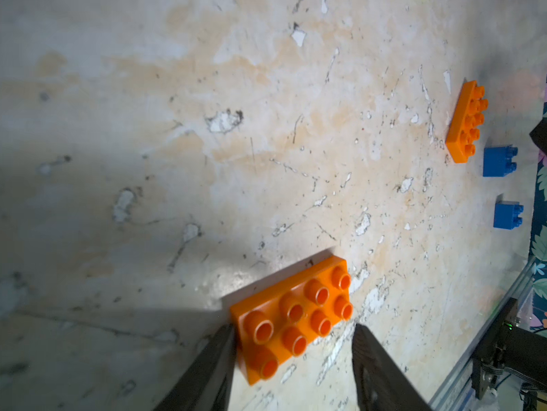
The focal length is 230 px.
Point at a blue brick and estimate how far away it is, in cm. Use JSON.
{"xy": [498, 160], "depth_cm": 26.1}
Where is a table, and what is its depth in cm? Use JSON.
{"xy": [157, 142], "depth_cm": 7.7}
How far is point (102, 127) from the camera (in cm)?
6.8
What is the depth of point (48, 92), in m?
0.061
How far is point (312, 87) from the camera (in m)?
0.112
